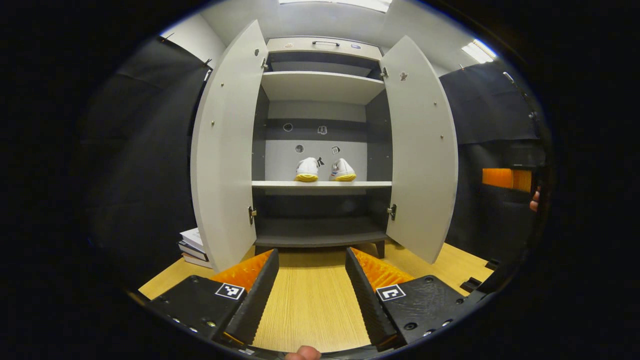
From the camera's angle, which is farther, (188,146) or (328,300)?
(188,146)

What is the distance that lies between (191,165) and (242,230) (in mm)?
229

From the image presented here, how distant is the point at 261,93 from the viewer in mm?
471

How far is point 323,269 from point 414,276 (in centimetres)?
29.2

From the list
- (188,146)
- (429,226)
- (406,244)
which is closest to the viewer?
(429,226)

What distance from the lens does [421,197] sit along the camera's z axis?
1.064 ft

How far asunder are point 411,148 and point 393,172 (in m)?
0.12

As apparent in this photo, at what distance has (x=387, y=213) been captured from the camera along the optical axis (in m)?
0.48

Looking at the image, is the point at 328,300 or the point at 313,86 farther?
the point at 313,86

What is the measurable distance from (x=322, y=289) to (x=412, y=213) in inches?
12.97

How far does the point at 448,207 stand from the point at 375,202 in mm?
362

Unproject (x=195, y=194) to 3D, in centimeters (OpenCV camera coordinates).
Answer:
(-17.8, 2.0, 17.9)

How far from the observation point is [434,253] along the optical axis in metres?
0.25

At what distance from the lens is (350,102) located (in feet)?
2.14

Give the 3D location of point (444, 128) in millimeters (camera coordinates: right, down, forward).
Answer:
(255, -122, 232)

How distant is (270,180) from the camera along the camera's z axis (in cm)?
70.4

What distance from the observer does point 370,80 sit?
1.421 ft

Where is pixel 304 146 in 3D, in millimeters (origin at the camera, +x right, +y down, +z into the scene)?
(-64, -180, 697)

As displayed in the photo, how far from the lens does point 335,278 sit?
1.265ft

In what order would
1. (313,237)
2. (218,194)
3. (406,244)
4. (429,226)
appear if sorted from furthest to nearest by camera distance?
(313,237) > (406,244) > (429,226) > (218,194)

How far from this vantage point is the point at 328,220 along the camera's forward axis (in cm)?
60.7

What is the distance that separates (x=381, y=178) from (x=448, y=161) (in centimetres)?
32.1

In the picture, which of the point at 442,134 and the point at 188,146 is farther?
the point at 188,146
